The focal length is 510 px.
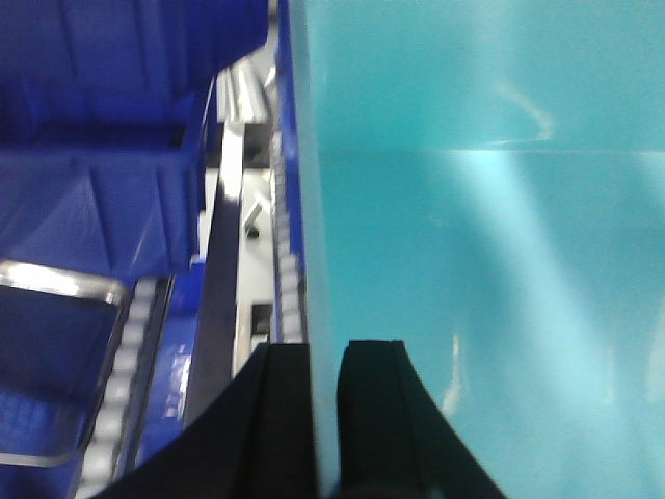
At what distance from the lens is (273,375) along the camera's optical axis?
10.2 centimetres

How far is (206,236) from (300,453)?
0.615m

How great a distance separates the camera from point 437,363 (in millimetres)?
207

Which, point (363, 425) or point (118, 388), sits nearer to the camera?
point (363, 425)

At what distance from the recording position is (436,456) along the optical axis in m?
0.078

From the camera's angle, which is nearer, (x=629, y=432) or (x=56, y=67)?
(x=629, y=432)

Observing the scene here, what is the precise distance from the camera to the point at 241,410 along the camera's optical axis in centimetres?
9.1

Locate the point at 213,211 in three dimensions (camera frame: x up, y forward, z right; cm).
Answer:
(2.1, 71.1, -14.8)

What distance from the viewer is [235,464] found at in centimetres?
7.5

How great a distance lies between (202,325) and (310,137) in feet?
1.481

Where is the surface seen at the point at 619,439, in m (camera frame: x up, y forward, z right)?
(-0.083, 0.201, 0.117)

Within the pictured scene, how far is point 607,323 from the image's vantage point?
210mm

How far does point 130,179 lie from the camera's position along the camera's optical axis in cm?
53.6

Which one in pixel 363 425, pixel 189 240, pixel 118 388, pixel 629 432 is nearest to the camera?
pixel 363 425

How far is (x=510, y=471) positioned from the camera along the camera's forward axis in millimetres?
199

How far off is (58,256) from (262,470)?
1.919 feet

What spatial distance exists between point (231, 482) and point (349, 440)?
0.020 meters

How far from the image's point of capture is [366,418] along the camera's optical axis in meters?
0.087

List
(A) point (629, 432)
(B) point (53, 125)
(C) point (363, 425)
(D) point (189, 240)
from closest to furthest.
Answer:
(C) point (363, 425)
(A) point (629, 432)
(D) point (189, 240)
(B) point (53, 125)

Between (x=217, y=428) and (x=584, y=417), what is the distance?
0.175 metres

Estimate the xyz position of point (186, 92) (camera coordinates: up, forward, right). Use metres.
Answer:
(0.174, 0.666, -0.173)

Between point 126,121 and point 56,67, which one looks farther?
point 126,121

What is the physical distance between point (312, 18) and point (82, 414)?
1.451ft
